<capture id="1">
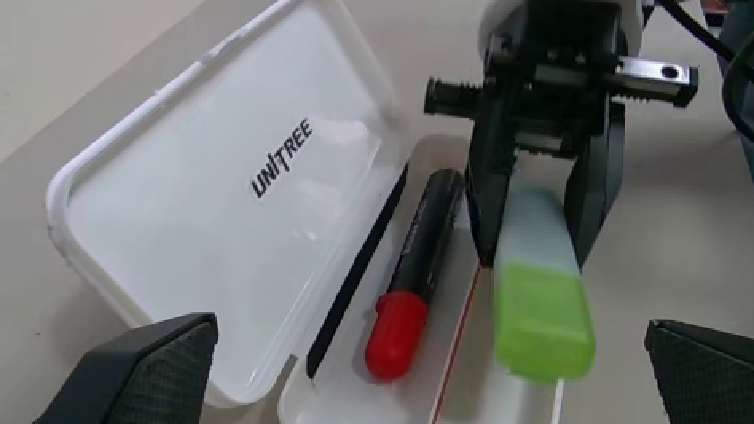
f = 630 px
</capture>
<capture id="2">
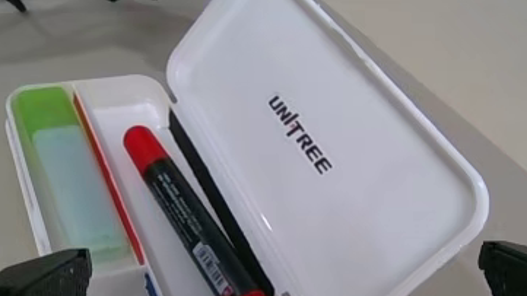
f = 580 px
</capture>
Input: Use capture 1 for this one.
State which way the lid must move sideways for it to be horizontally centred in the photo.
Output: right
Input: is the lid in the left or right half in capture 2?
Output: right
